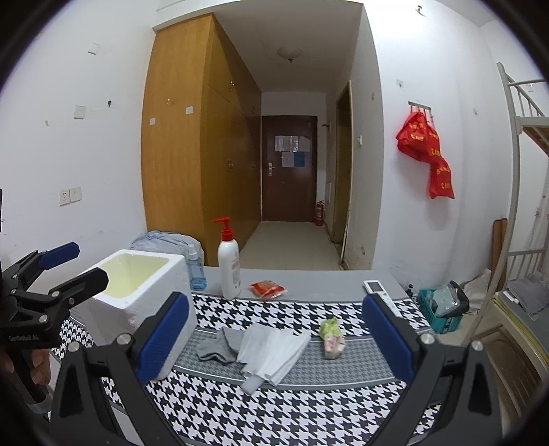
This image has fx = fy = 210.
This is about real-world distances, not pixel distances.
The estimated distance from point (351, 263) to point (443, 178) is 3.9 feet.
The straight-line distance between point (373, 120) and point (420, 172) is 1.7 feet.
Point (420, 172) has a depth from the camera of 3.8 feet.
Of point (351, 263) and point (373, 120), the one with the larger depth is point (351, 263).
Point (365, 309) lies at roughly 0.3 feet from the camera.
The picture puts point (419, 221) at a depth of 4.1 feet.
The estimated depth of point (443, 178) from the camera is 3.5 feet.
